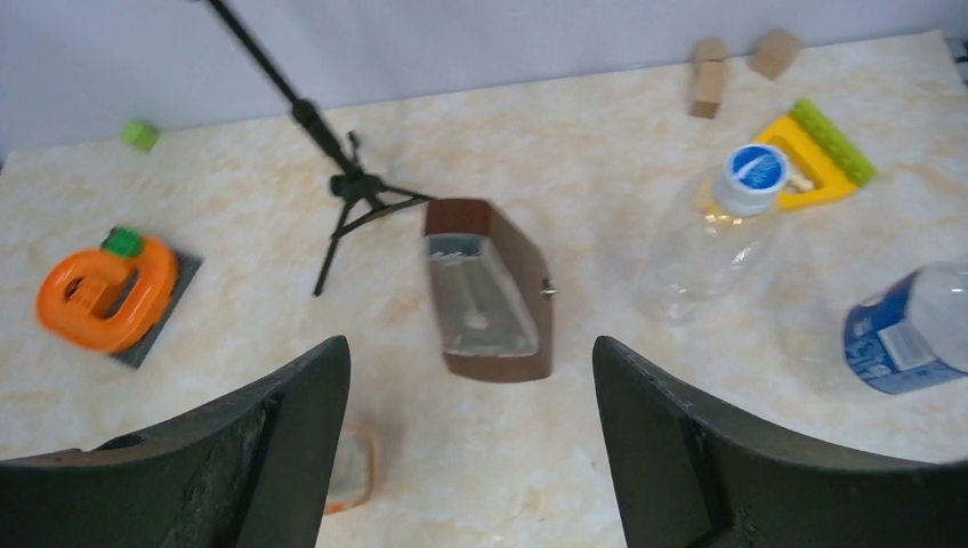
[request] Which side of the photo is the labelled bottle at pixel (x=908, y=331) not on, left or right?
[reply] Left.
[request] With two side-by-side cameras at this spot, which would have the smaller pixel offset between views: the yellow toy at pixel (x=816, y=166) or the labelled bottle at pixel (x=908, y=331)?
[reply] The yellow toy.
[request] After a vertical cut through the gripper's center, which piece, left or right, should I keep to get rid of the labelled bottle at pixel (x=908, y=331)?
[reply] Left.
